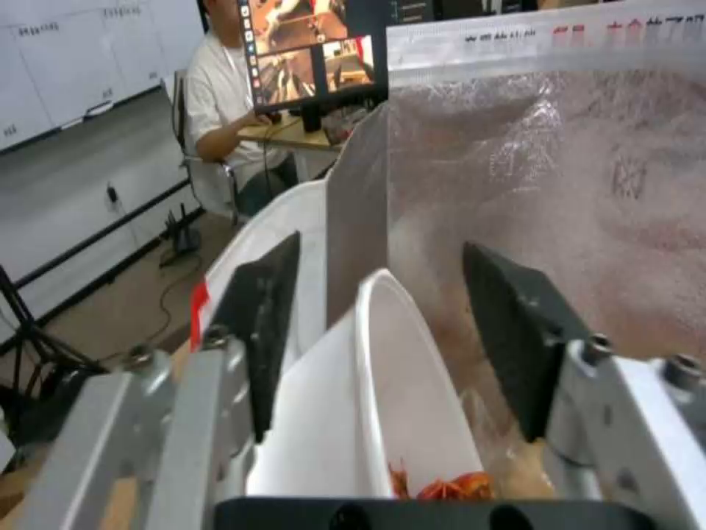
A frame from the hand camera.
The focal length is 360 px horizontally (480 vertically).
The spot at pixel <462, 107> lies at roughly 0.28m from the camera.
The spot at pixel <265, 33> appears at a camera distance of 1.13m.
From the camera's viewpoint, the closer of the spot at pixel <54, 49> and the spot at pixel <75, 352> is the spot at pixel <75, 352>.
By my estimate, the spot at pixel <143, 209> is 2.62m from the camera.
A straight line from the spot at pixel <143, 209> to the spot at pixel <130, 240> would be 0.19m long.
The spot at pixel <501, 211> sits 0.30m from the camera.
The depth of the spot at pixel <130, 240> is 2.61m.
